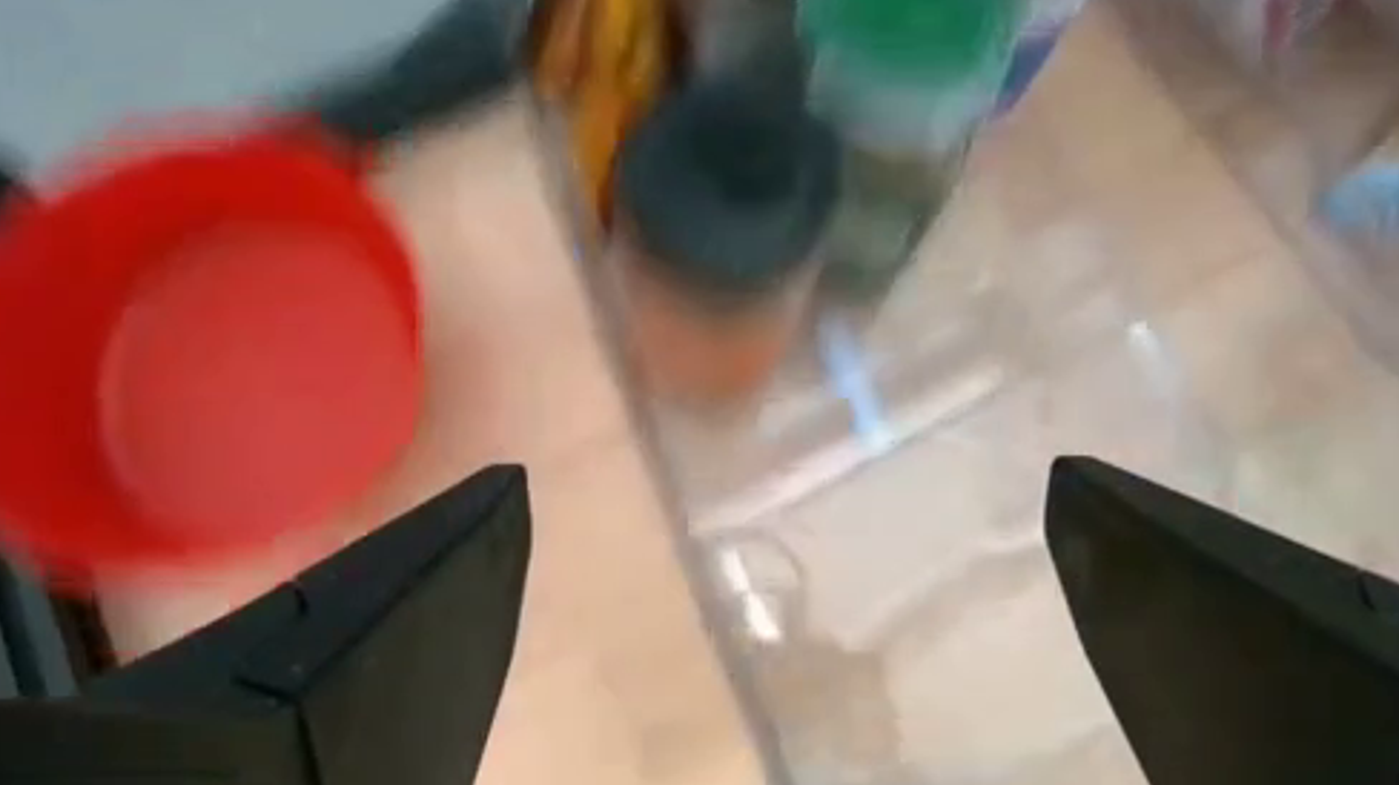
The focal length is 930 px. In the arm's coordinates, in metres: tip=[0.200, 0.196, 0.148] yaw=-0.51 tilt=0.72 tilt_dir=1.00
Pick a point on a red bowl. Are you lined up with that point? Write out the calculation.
Red bowl: pixel (173, 348)
Spot straight below the gripper: (705, 601)
Gap right in the picture ≈ -0.159 m
Gap up in the picture ≈ 0.071 m
Picture right, in the arm's axes = (cos(yaw), sin(yaw)) = (cos(-0.51), sin(-0.51)) = (0.873, -0.488)
Picture up, in the arm's axes = (-sin(yaw), cos(yaw)) = (0.488, 0.873)
Move = gap right * picture right + gap up * picture up = -0.159 * (0.873, -0.488) + 0.071 * (0.488, 0.873) = (-0.104, 0.140) m
New position = tip + move = (0.200, 0.196) + (-0.104, 0.140) = (0.096, 0.336) m
Length of the move = sqrt((-0.104)^2 + 0.140^2) = 0.174 m
Lined up (within 0.02 m)? 0.174 >= 0.02, so no
